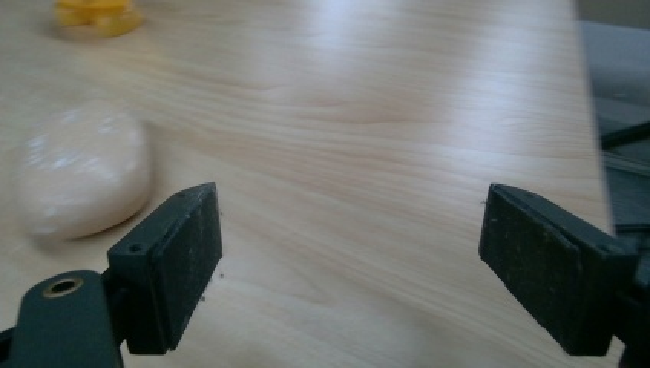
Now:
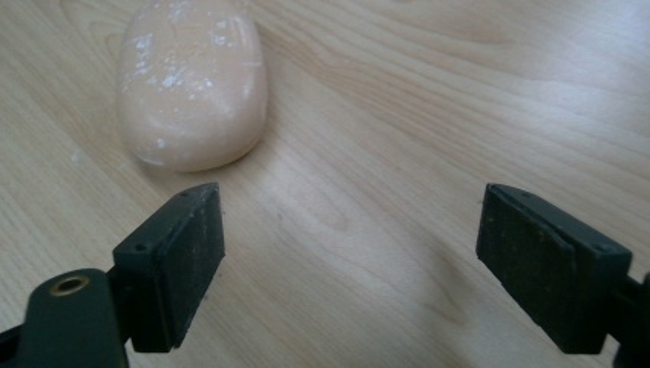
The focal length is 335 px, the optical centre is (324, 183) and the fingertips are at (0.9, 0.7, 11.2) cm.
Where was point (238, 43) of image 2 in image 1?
[121, 130]
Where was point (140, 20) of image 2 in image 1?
[36, 127]
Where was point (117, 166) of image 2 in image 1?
[9, 250]
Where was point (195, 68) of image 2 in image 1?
[82, 151]
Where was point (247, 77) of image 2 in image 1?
[129, 151]
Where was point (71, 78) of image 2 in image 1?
out of view
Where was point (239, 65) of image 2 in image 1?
[122, 144]
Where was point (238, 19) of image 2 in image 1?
[122, 115]
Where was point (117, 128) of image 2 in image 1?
[15, 217]
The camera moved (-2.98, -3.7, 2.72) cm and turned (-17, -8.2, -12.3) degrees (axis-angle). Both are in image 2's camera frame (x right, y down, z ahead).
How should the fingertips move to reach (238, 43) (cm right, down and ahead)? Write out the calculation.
Match in image 1: (121, 130)
Lens distortion: small
Without the rotation = (121, 130) rotated by (17, 8.2, 12.3) degrees = (190, -12)
Disparity in y = -12 - 43 = -55 px
Pixels from centre = -12 - 183 = -195 px
Depth = (focal length × move down - pixels from centre × move ahead) / disparity = (335 × (-3.7) - (-195) × 2.72) / (-55) = (-1239.5 - (-530.4)) / (-55) = -709.1 / (-55) = 12.9 cm
Right of the camera = (x - centre x) × depth / focal length = (238 - 324) × 12.9 / 335 = -3.3 cm
Down from the camera = (y - centre y) × depth / focal length = (43 - 183) × 12.9 / 335 = -5.4 cm
From the fingertips = (right, down, depth) - fingertips = (-3.3, -5.4, 12.9) - (0.9, 0.7, 11.2) = (-4.2, -6.1, 1.7) cm
Would the fingertips close on that exact spot? no
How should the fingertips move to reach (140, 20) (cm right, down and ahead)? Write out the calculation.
Match in image 1: (36, 127)
Lens distortion: small
Without the rotation = (36, 127) rotated by (17, 8.2, 12.3) degrees = (111, -30)
Disparity in y = -30 - 20 = -50 px
Pixels from centre = -30 - 183 = -213 px
Depth = (focal length × move down - pixels from centre × move ahead) / disparity = (335 × (-3.7) - (-213) × 2.72) / (-50) = (-1239.5 - (-579.36)) / (-50) = -660.14 / (-50) = 13.2 cm
Right of the camera = (x - centre x) × depth / focal length = (140 - 324) × 13.2 / 335 = -7.3 cm
Down from the camera = (y - centre y) × depth / focal length = (20 - 183) × 13.2 / 335 = -6.4 cm
From the fingertips = (right, down, depth) - fingertips = (-7.3, -6.4, 13.2) - (0.9, 0.7, 11.2) = (-8.2, -7.1, 2.0) cm
Would the fingertips close on that exact spot? no
